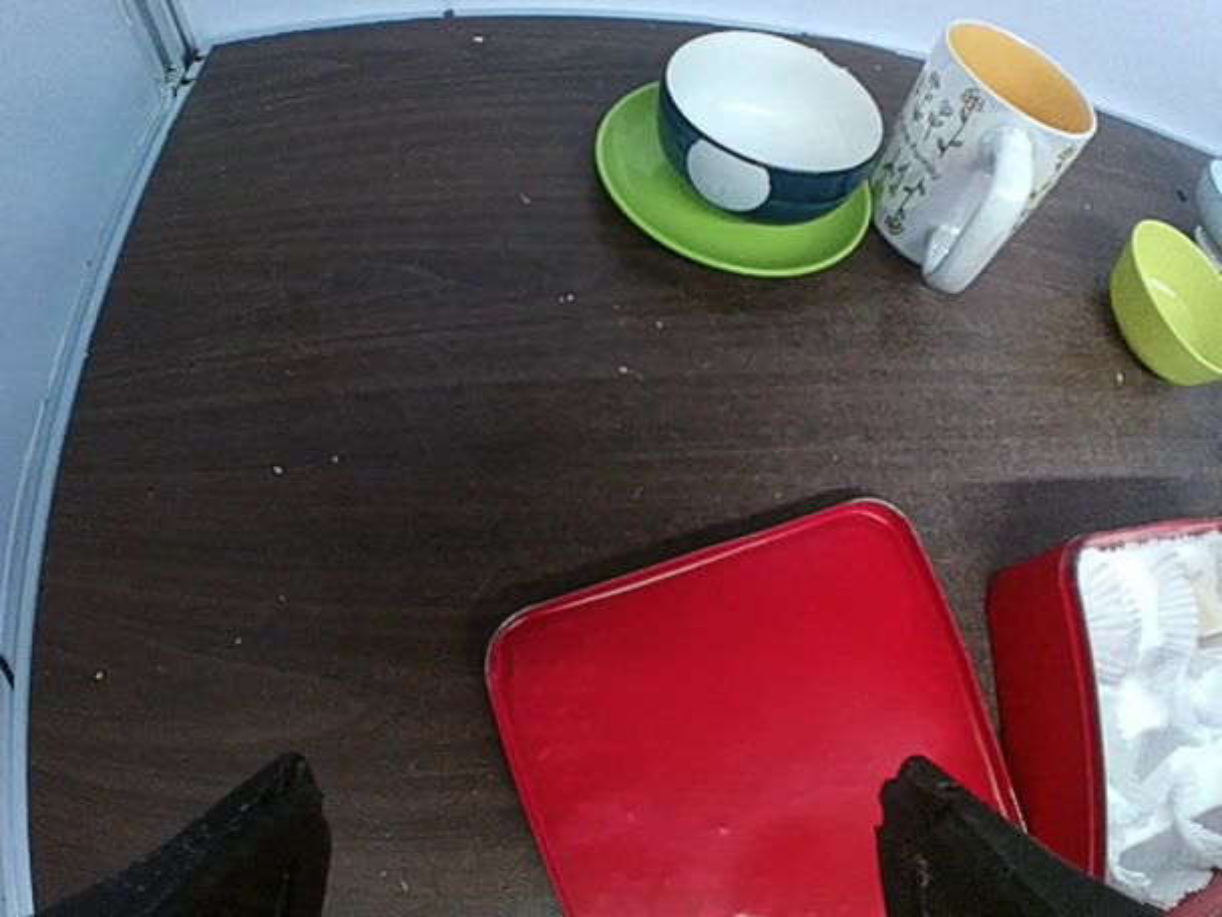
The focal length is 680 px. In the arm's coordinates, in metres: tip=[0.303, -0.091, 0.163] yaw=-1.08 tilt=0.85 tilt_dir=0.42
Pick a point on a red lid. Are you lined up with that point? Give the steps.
Red lid: pixel (710, 710)
Going straight down, the gripper lands at: (570, 769)
Error right in the image: about 0.052 m
Error up in the image: about 0.022 m
Image right, in the arm's axes = (cos(yaw), sin(yaw)) = (cos(-1.08), sin(-1.08)) = (0.471, -0.882)
Image up, in the arm's axes = (-sin(yaw), cos(yaw)) = (0.882, 0.471)
Move = error right * image right + error up * image up = 0.052 * (0.471, -0.882) + 0.022 * (0.882, 0.471) = (0.044, -0.036) m
Target = tip + move = (0.303, -0.091) + (0.044, -0.036) = (0.347, -0.127) m
Distance to move = sqrt(0.044^2 + (-0.036)^2) = 0.057 m
Lined up (within 0.02 m)? 0.057 >= 0.02, so no
